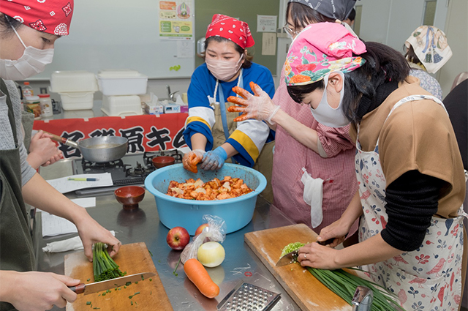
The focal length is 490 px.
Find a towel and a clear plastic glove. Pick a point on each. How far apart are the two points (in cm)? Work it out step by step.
Towel: at (66, 245), depth: about 149.6 cm
Clear plastic glove: at (253, 104), depth: about 178.6 cm
Difference across the image: about 74.3 cm
Depth difference = 178.6 - 149.6 = 29.0 cm
Distance = sqrt(difference across the image^2 + depth difference^2) = sqrt(74.3^2 + 29.0^2) = 79.8 cm
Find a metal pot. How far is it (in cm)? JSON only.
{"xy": [98, 147], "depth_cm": 234.4}
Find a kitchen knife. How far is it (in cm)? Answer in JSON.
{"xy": [110, 283], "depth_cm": 129.0}
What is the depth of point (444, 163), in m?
1.191
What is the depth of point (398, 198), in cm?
121.2
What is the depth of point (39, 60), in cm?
128.9
